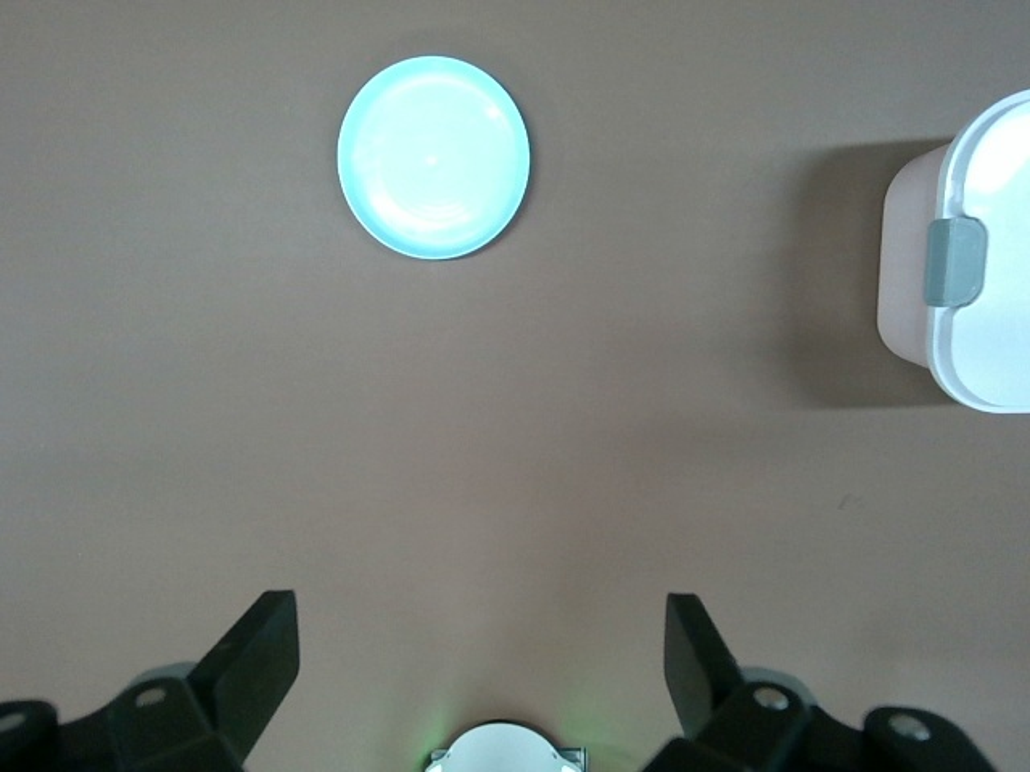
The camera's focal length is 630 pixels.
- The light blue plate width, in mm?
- 184 millimeters
